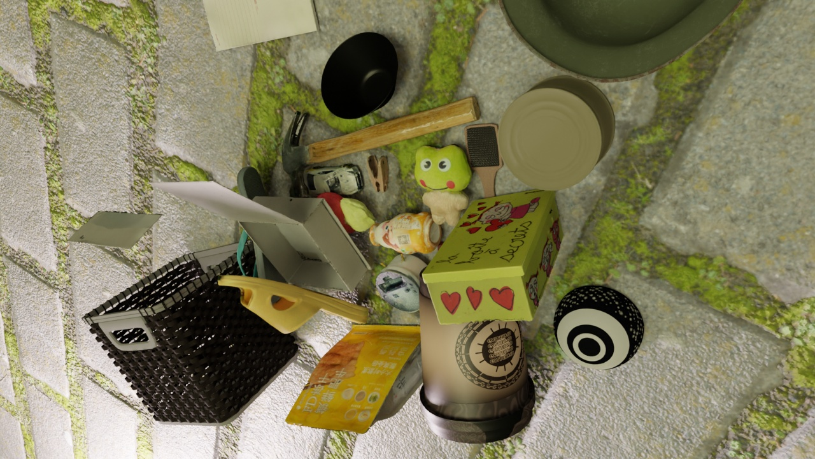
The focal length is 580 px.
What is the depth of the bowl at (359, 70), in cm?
81.3
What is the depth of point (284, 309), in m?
0.92
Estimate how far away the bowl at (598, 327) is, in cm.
79.9
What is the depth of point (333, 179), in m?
0.92
